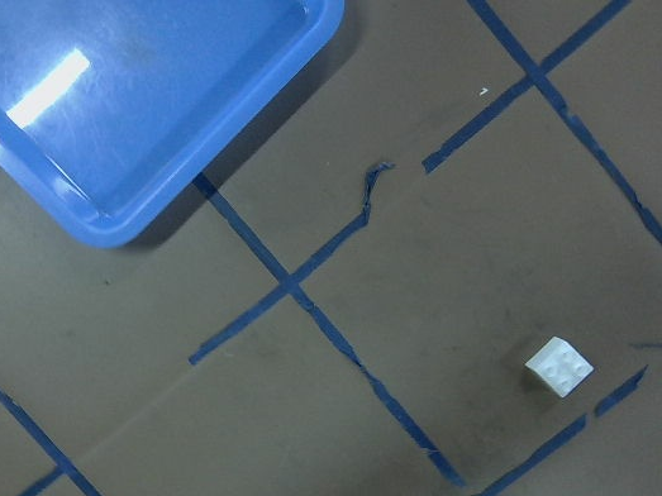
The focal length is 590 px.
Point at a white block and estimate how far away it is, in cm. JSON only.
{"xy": [557, 363], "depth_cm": 44.1}
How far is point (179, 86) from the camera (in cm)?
44.4
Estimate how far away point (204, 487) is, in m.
0.484
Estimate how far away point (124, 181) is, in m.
0.454
